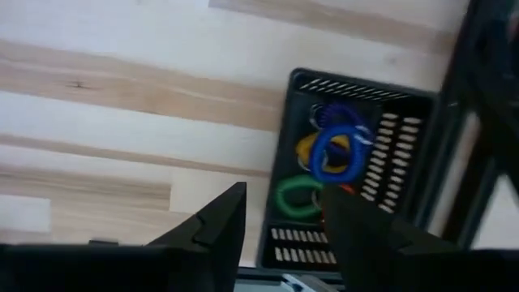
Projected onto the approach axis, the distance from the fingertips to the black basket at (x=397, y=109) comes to 5 in.
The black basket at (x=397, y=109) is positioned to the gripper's right.
